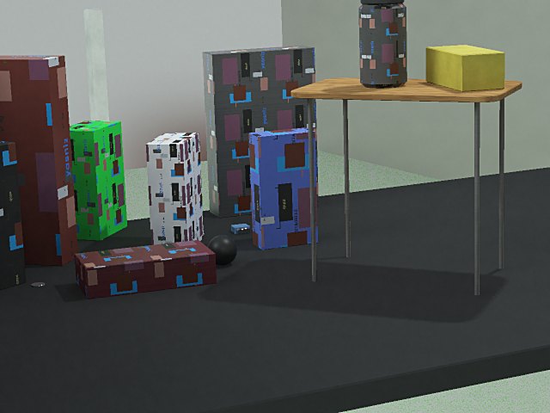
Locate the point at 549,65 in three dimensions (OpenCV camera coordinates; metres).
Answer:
(1.161, -0.594, 5.258)

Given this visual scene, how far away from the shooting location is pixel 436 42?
5.90 metres

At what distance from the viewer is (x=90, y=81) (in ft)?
13.13

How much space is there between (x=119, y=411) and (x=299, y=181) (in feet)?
2.26

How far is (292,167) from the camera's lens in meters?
1.84

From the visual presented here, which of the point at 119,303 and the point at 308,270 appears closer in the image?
the point at 119,303

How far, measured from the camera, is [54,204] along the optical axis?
5.838ft

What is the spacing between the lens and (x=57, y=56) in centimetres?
177.1

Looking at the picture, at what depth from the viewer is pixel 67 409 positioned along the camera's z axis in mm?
1248

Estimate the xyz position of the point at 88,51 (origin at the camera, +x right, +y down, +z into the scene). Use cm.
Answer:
(-60.0, -49.8, 398.8)

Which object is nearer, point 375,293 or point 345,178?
point 375,293

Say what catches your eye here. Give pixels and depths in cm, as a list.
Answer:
- ball (223, 249): 175.0 cm

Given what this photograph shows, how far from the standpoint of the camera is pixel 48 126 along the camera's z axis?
1.76 meters

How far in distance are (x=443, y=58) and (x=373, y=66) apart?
92mm

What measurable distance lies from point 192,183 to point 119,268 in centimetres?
27.5

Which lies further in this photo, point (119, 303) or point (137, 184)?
point (137, 184)

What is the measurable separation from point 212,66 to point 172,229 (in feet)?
1.05

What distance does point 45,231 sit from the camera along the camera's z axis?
1.79 meters
